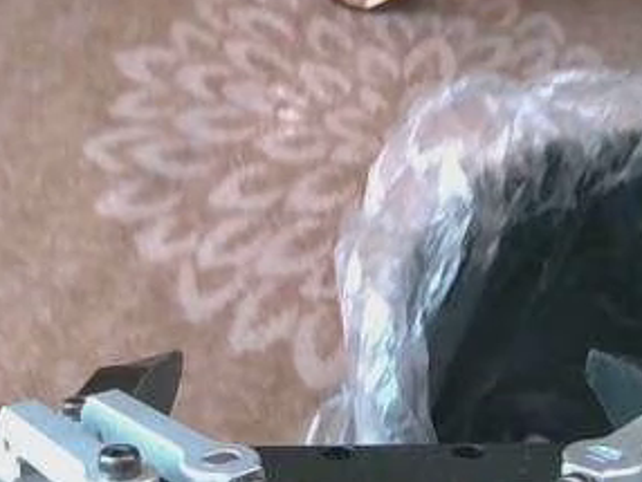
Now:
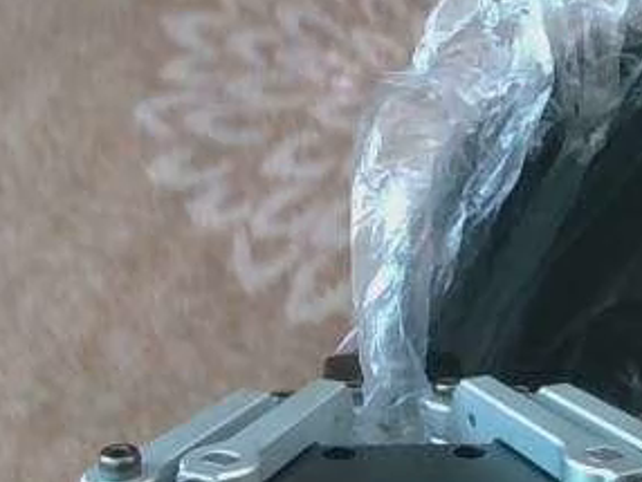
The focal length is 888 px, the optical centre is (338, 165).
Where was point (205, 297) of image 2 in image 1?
[151, 327]
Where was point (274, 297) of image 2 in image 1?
[219, 325]
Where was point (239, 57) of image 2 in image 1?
[188, 91]
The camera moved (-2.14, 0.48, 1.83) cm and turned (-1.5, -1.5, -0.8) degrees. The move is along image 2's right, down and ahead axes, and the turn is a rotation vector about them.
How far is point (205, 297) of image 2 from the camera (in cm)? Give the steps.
Same point in image 1: (151, 327)
Lens distortion: small
Corrected for the turn = (151, 327) rotated by (1.5, 1.5, 0.8) degrees = (174, 300)
Shift in x = 174 - 205 = -31 px
Pixels from centre = 174 - 338 = -164 px
Depth = (focal length · move right - pixels from centre · move ahead) / shift = (888 · (-2.14) - (-164) · 1.83) / (-31) = (-1900.32 - (-300.12)) / (-31) = -1600.2 / (-31) = 51.6 cm
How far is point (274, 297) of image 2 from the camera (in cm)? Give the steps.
Same point in image 1: (219, 325)
Lens distortion: small
Corrected for the turn = (219, 325) rotated by (1.5, 1.5, 0.8) degrees = (241, 299)
Shift in x = 241 - 274 = -33 px
Pixels from centre = 241 - 338 = -97 px
Depth = (focal length · move right - pixels from centre · move ahead) / shift = (888 · (-2.14) - (-97) · 1.83) / (-33) = (-1900.32 - (-177.51)) / (-33) = -1722.81 / (-33) = 52.2 cm
